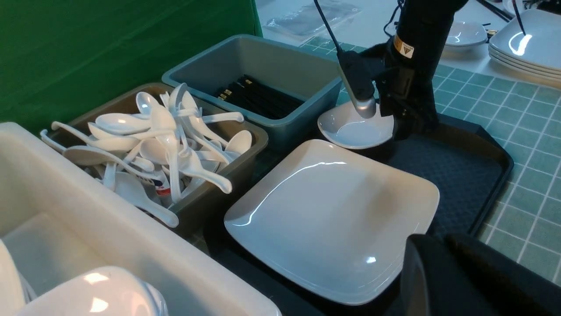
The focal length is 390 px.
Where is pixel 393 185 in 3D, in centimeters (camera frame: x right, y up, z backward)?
(16.4, -3.3, -58.0)

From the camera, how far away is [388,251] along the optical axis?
0.497 m

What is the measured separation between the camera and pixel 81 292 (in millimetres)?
353

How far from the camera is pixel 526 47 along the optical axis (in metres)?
0.812

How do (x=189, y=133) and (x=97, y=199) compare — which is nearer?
(x=97, y=199)

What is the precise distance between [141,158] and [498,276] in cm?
53.8

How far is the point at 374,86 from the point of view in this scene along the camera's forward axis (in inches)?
19.79

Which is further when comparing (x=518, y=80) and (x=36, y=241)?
(x=518, y=80)

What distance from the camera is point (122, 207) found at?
41.5 cm

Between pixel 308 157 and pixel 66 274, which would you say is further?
pixel 308 157

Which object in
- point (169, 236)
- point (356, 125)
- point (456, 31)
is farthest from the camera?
point (456, 31)

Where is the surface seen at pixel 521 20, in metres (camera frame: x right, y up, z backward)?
(0.528, 0.314, -0.875)

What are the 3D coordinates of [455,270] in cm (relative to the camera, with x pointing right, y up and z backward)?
(4.1, -2.5, -9.4)

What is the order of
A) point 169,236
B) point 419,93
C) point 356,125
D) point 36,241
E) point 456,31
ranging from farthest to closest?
1. point 456,31
2. point 356,125
3. point 36,241
4. point 419,93
5. point 169,236

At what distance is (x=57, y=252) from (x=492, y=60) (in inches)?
34.61

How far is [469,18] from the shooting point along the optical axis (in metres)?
1.018

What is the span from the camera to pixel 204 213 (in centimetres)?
53.5

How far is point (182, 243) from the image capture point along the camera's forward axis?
0.372 metres

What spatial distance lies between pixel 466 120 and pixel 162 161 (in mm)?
517

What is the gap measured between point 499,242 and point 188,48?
632 mm

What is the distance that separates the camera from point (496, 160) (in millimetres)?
606

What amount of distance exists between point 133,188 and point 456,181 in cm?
45.7

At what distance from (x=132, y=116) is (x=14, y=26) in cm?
19.1
